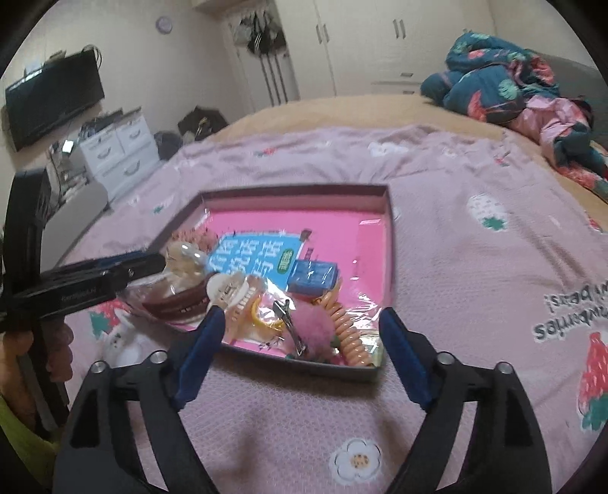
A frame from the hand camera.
- What distance separates the blue box seen at (314, 275) from the point at (458, 242)?
- Best guess: 16.3 centimetres.
- 10 centimetres: is the shallow box seen at (390, 212) farther than that from the camera?
- Yes.
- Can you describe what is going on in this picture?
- An open, shallow box with a pink interior sits on a bed covered in a pale pink, strawberry-print spread, and it holds a mix of small items, including a fluffy pink pompom and a coiled piece. Dark gripper jaws reach in from the bottom, and a hand at the left holds a black device. Behind the bed are white cabinets, a wall-mounted screen and a bundled colorful blanket.
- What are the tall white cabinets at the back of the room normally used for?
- They are normally used for storing clothes and other household belongings.
- Are the camera and the point seen at (230, 291) more than 10 centimetres apart?
- Yes.
- How far does the point at (308, 80) lie from the point of view of this shot?
- 203.4 centimetres, roughly.
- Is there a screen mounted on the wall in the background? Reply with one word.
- Yes
